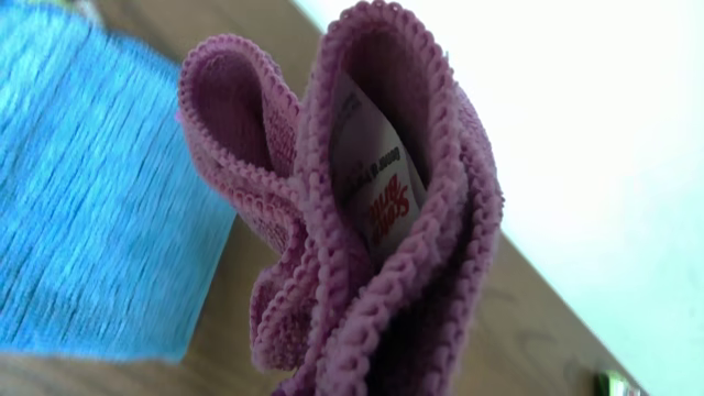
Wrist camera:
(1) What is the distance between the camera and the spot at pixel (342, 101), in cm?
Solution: About 8.9 cm
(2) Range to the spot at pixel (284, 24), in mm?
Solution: About 311 mm
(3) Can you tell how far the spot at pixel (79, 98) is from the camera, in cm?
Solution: About 16.9 cm
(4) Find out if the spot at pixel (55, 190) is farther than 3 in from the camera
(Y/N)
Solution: Y
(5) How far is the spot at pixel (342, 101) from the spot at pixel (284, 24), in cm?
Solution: About 26.2 cm
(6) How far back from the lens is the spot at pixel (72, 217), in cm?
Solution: About 15.9 cm
